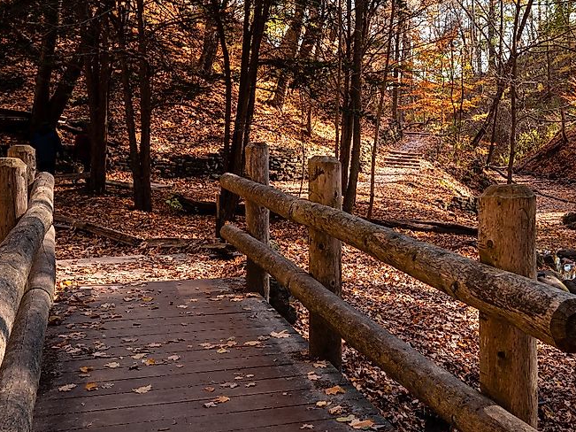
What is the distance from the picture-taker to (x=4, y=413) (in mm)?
2212

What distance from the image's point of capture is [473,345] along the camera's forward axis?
8.42 m

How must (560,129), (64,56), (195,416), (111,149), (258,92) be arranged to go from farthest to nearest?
(560,129) > (258,92) > (111,149) > (64,56) > (195,416)

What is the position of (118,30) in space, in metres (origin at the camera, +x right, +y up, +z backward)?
(-3.49, 3.81, -12.83)

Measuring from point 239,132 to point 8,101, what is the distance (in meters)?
11.7

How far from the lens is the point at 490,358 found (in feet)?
9.50

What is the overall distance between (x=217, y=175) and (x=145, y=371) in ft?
53.8

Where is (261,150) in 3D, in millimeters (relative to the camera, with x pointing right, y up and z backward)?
(-278, 679, -6551)

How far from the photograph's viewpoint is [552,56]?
1487 inches

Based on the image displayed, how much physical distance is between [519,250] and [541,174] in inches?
1263

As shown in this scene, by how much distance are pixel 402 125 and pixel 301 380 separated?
37689 millimetres

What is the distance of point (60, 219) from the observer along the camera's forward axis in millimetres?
11518

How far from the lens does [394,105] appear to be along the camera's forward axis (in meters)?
38.8

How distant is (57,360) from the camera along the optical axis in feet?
15.2

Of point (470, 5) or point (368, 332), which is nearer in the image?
point (368, 332)

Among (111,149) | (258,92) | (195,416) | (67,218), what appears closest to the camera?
(195,416)

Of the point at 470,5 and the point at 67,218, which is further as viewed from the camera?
the point at 470,5

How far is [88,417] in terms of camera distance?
147 inches

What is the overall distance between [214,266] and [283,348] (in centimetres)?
420

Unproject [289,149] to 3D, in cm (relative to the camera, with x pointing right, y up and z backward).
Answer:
(6, 253, -2380)

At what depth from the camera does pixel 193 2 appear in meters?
12.2

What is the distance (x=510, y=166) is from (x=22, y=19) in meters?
14.1

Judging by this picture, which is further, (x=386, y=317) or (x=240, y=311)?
(x=386, y=317)
